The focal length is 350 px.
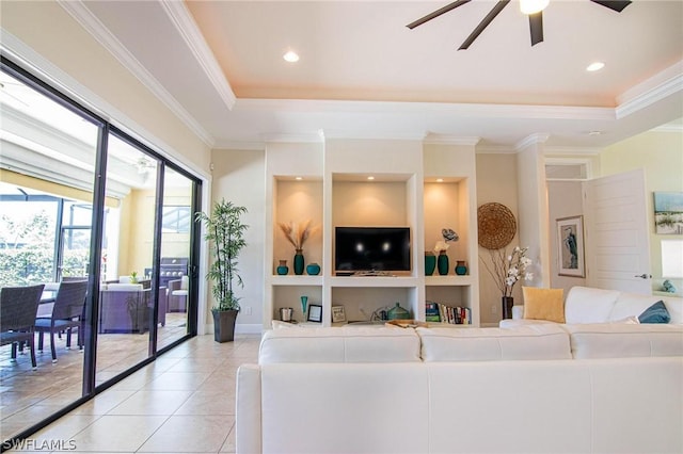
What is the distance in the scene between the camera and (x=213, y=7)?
2805mm

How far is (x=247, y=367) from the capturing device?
5.10 ft

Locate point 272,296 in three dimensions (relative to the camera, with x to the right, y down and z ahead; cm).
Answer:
(-101, 103, 514)

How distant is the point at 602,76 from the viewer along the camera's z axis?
396 centimetres

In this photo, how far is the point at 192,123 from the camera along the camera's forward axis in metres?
4.59

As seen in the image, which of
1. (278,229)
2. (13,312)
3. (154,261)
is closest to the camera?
(13,312)

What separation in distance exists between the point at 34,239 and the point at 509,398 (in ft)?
10.2

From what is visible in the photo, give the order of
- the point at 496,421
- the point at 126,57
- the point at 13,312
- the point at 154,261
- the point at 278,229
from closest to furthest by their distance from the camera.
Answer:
the point at 496,421 → the point at 13,312 → the point at 126,57 → the point at 154,261 → the point at 278,229

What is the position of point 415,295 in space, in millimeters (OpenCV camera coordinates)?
(1045, 970, 4926)

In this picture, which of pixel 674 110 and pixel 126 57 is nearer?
pixel 126 57

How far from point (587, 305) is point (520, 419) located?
105 inches

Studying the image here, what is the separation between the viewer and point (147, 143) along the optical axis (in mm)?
3619

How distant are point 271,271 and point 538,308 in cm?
341

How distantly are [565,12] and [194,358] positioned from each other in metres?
4.96

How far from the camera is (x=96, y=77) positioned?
273 centimetres

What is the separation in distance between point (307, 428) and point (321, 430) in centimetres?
6

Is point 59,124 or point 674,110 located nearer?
point 59,124

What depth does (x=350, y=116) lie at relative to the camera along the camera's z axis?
173 inches

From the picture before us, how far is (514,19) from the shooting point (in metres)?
2.96

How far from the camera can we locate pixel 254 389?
152cm

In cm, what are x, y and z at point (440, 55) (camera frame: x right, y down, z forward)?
(100, -173, 352)

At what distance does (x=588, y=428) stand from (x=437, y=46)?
3187mm

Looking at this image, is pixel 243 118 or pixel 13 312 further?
pixel 243 118
